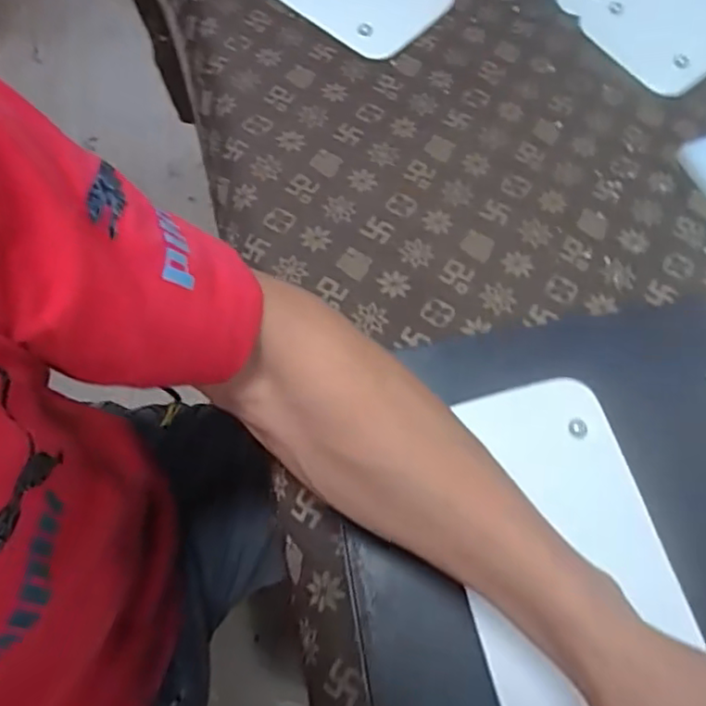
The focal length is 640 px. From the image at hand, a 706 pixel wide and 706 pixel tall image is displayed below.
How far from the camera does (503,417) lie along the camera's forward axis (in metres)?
0.411

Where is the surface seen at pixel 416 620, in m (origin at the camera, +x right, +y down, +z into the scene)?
(0.036, 0.148, 0.376)

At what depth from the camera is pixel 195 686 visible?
19.85 inches

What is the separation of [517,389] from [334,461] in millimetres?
152

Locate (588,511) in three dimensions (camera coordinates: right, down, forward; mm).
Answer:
(142, 94, 391)

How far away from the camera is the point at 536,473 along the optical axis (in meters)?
0.400

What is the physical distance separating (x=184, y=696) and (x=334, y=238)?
351mm

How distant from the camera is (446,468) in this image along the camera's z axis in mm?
314

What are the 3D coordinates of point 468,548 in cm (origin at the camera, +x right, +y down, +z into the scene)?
(5.5, 9.1, 31.1)

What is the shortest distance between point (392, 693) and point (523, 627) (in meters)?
0.098

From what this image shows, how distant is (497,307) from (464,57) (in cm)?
23.8

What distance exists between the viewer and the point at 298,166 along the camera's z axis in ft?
1.604

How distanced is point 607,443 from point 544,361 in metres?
0.064

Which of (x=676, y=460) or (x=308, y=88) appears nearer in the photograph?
(x=676, y=460)

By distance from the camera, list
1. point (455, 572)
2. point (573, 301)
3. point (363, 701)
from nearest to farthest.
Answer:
1. point (455, 572)
2. point (363, 701)
3. point (573, 301)

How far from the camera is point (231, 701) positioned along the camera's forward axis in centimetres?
95.8

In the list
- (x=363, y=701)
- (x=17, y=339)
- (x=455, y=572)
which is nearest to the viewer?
(x=17, y=339)

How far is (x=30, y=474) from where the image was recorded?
25.0 centimetres

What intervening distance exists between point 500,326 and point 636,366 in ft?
0.302

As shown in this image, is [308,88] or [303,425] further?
[308,88]

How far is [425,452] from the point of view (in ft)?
1.029

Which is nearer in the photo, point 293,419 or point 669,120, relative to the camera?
point 293,419

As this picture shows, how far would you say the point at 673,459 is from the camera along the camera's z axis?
1.336ft
